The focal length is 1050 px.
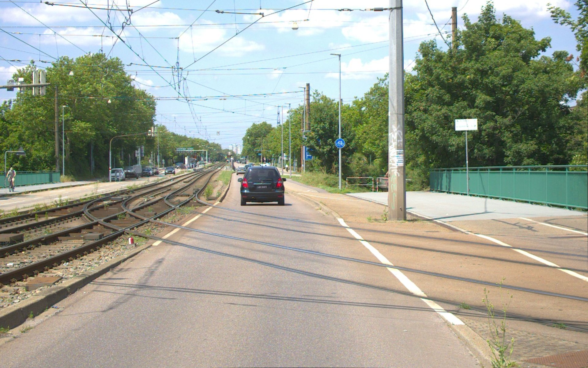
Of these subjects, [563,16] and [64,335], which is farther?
[563,16]

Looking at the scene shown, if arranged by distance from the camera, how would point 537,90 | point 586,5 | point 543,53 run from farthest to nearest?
1. point 543,53
2. point 537,90
3. point 586,5

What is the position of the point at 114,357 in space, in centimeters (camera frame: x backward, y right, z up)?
(-836, -141, -140)

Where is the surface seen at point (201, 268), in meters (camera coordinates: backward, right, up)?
(-15.63, -1.35, -1.31)

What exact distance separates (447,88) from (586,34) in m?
28.5

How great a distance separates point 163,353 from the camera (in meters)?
8.58

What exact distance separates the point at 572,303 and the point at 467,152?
4454 centimetres

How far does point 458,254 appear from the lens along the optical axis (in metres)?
17.9

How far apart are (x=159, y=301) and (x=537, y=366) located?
5.35 metres

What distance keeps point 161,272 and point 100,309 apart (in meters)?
3.69

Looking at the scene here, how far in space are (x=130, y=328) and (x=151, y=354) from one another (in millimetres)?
1464

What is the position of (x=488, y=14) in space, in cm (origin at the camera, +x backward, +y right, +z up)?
(-6034, 1132, 945)

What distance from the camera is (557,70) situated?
5783cm

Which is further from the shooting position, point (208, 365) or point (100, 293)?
point (100, 293)

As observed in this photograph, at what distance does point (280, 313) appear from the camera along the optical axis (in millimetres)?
10925

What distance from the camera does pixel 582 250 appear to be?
18322 millimetres

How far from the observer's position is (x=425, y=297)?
12.7 m

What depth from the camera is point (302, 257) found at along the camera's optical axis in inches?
689

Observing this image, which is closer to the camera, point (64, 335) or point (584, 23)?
point (64, 335)

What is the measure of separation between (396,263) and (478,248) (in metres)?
3.39

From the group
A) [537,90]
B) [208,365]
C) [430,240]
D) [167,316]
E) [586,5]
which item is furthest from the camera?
[537,90]

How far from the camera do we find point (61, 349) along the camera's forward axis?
28.5 feet

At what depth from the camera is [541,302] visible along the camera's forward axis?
39.2ft
